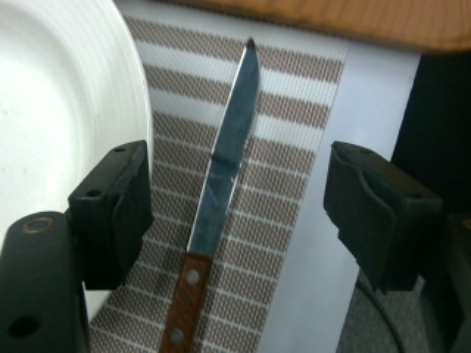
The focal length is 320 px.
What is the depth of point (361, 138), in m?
0.148
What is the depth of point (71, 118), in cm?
16.2
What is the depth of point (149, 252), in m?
0.160
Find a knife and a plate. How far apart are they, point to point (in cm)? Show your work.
Knife: pixel (228, 150), depth: about 15.5 cm
Plate: pixel (27, 99), depth: about 16.8 cm
Difference across the image: about 11.0 cm
Depth difference = 16.8 - 15.5 = 1.3 cm
Total distance = sqrt(difference across the image^2 + depth difference^2) = sqrt(11.0^2 + 1.3^2) = 11.1 cm
